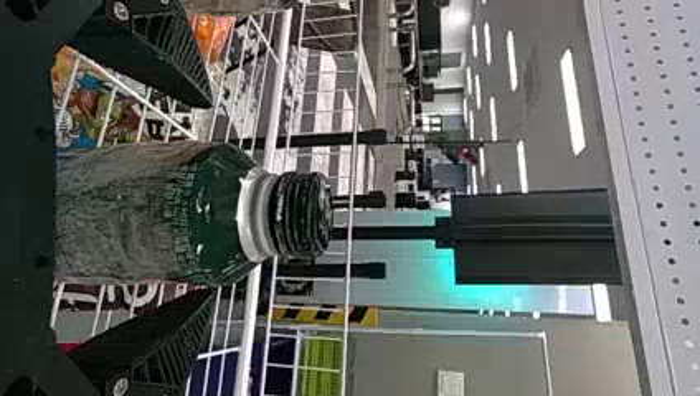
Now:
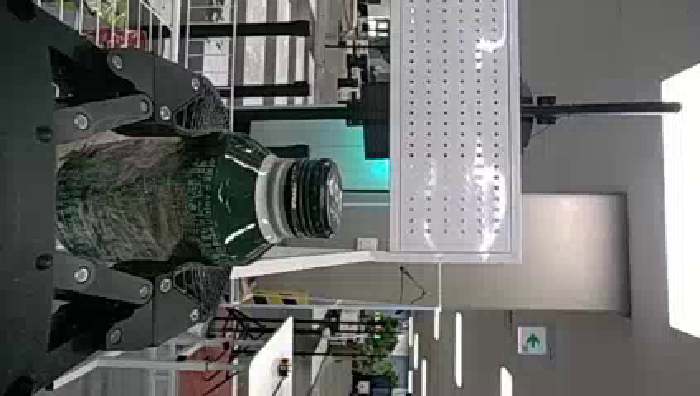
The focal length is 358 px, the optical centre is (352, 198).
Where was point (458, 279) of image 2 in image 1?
out of view
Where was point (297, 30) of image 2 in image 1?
[370, 138]
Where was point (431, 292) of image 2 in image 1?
out of view
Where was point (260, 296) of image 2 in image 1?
out of view
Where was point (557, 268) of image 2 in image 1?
out of view
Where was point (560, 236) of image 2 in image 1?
out of view
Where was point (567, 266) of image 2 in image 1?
out of view
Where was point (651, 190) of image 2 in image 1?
out of view
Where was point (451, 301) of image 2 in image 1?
out of view
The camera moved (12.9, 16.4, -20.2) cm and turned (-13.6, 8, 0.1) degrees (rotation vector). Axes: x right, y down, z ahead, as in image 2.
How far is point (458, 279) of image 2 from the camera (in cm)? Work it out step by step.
In image 1: out of view, so can't triangulate
Depth by eye ≈ 202.2 cm
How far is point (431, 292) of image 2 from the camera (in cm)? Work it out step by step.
In image 1: out of view, so can't triangulate
Depth by eye ≈ 201.0 cm
